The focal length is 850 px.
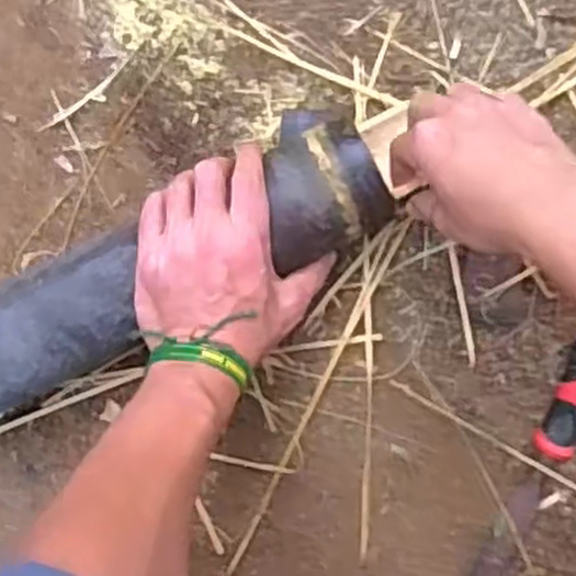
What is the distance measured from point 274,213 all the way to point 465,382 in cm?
19.0

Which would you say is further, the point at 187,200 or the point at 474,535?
the point at 474,535

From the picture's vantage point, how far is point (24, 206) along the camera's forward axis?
637 millimetres

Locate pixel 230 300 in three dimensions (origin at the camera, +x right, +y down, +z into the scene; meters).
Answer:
(-0.036, 0.006, 0.525)

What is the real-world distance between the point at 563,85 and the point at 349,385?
25.8 cm

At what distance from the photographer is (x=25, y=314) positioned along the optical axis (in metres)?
0.562

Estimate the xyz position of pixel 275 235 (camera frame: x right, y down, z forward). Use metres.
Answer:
(-0.008, -0.035, 0.544)

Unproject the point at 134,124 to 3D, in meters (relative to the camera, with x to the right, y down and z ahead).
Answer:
(-0.116, -0.124, 0.623)

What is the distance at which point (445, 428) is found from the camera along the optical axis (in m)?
0.625

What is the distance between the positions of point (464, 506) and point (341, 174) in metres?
0.255

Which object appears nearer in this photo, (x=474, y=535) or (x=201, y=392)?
(x=201, y=392)

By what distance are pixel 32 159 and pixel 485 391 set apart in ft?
1.222

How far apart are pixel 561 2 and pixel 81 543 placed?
1.535 feet

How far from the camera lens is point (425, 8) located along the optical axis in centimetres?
59.7

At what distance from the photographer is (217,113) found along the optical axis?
2.040 ft

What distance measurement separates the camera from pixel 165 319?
0.535 m

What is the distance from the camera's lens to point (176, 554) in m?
0.401

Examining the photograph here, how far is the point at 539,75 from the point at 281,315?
247mm

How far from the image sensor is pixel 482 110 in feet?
1.593

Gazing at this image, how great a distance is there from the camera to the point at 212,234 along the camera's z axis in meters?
0.522
